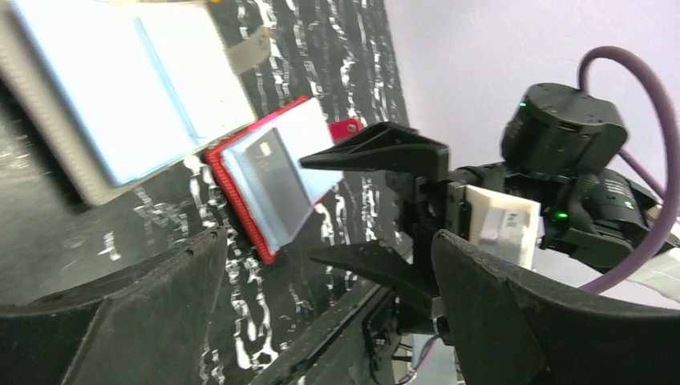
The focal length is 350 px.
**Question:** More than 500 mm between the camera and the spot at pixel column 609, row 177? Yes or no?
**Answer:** no

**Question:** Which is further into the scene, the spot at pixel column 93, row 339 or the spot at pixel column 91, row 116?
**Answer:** the spot at pixel column 91, row 116

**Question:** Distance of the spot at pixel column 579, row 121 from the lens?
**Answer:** about 233 mm

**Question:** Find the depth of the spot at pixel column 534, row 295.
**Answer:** about 77 mm

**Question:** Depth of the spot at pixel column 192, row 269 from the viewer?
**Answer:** about 115 mm

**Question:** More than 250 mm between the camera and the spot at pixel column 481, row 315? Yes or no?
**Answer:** no

